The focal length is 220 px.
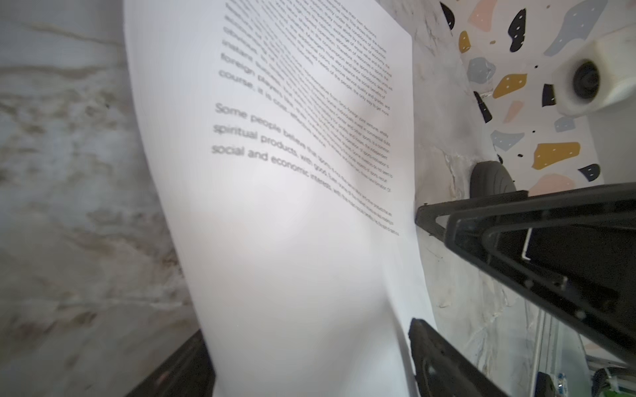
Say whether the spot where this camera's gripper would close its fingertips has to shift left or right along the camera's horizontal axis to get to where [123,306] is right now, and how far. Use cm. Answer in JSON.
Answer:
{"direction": "left", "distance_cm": 7.0}

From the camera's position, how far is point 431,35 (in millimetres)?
259

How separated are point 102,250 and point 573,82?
0.247 metres

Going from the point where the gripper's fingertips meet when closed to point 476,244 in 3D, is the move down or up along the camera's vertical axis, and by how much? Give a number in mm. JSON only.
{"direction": "up", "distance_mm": 37}

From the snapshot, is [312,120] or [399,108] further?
[399,108]

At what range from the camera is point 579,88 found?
129 mm

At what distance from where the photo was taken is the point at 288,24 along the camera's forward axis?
13.6 centimetres

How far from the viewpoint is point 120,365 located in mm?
80

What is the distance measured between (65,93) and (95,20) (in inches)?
1.24

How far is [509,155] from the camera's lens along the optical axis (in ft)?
1.245

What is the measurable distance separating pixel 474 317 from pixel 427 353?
0.688 ft

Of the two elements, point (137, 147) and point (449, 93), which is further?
point (449, 93)

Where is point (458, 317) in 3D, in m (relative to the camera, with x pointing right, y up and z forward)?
(0.139, -0.097, 0.213)

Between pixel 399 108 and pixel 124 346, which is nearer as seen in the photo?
pixel 124 346

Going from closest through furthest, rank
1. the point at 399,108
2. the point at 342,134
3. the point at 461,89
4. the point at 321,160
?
the point at 321,160 < the point at 342,134 < the point at 399,108 < the point at 461,89

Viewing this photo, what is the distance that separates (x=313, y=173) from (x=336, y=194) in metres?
0.020

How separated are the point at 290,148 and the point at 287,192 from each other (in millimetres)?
22

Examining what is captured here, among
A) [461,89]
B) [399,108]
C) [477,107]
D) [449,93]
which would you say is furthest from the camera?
[477,107]

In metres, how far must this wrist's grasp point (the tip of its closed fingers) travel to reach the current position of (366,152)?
0.120

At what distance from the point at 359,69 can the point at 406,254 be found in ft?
0.460

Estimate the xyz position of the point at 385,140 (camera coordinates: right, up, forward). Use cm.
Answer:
(5.8, 5.1, 18.0)

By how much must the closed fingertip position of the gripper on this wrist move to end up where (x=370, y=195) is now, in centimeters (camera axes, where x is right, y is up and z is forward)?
(4.1, 6.0, 6.3)

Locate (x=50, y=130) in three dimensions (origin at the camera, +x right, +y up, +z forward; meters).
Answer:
(-0.092, 0.026, 0.078)

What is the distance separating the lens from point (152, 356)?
0.085 meters

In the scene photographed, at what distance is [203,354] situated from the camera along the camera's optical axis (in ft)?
0.271

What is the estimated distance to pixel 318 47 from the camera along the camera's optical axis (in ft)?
0.495

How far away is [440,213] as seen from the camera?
0.180 metres
